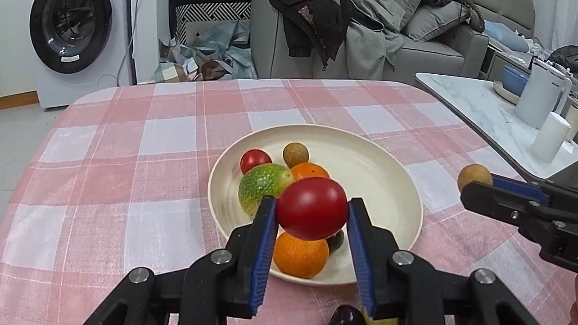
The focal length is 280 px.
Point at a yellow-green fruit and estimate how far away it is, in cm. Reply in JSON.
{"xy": [268, 178], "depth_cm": 20.7}
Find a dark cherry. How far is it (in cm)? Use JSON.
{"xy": [348, 324], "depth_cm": 14.6}
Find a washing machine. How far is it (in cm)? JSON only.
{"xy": [95, 50], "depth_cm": 89.8}
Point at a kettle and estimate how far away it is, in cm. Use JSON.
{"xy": [545, 93], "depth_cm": 68.8}
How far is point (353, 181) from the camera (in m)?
0.290
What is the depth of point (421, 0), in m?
1.410
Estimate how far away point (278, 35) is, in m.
1.043
